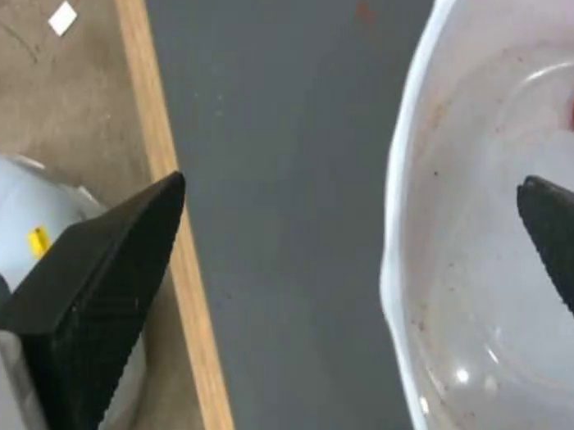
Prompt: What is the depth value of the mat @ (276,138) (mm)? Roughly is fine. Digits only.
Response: 233

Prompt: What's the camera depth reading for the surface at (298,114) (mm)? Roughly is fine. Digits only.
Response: 232

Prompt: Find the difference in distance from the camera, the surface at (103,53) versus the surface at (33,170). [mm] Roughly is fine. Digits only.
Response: 201

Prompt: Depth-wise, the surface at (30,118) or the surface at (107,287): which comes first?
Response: surface at (107,287)

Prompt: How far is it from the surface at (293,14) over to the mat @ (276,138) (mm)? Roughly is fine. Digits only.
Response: 58

